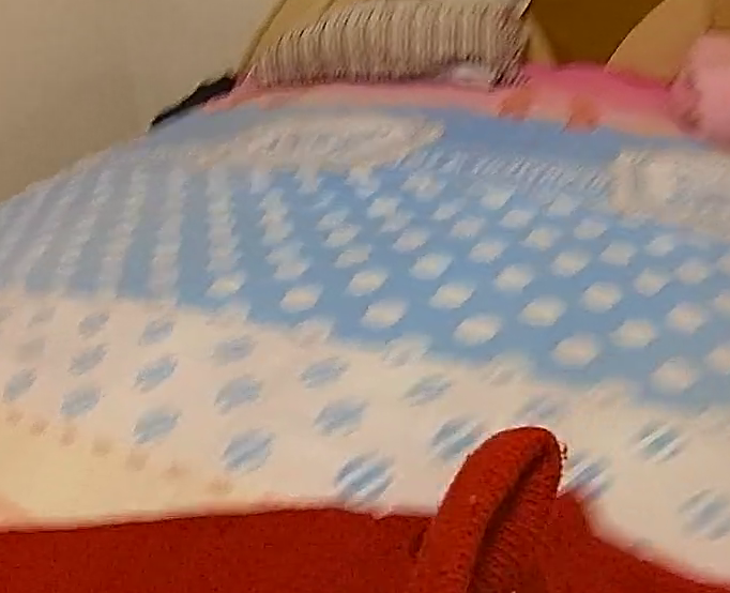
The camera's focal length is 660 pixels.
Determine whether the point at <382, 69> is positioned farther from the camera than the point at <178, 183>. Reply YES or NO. YES
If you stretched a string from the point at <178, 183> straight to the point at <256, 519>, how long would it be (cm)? 67.6 centimeters
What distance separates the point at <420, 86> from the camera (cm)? 135.3 centimeters
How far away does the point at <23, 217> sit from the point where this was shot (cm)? 88.8 centimeters
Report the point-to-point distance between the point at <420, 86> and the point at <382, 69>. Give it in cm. 11.6 centimeters
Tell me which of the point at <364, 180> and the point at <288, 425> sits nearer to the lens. the point at <288, 425>
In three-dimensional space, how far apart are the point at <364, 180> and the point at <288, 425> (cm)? 47.0 centimeters
